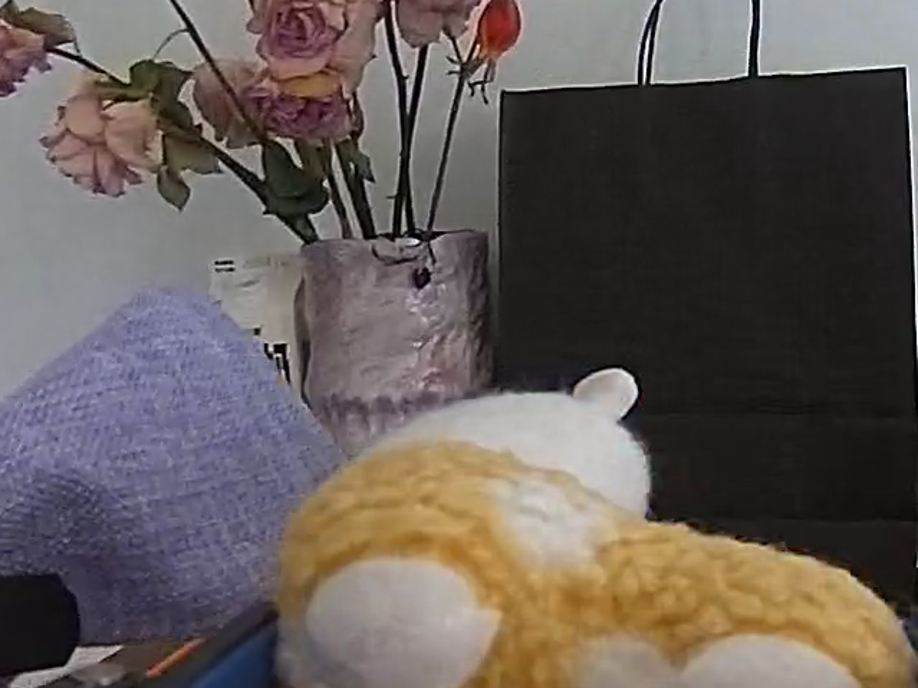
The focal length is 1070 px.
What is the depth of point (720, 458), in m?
0.633
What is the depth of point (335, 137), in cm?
60.5
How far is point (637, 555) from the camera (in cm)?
12.6
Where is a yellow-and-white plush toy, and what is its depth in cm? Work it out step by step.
Position in the image: (582, 649)
Opposite edges: (277, 625), (913, 649)
Span in the image = sqrt((913 - 277)^2 + (649 - 625)^2) = 636 px
Physical span: about 7.5 cm
Distance = focal length * physical span / span in the image = 1070 * 7.5 / 636 = 12.6 cm
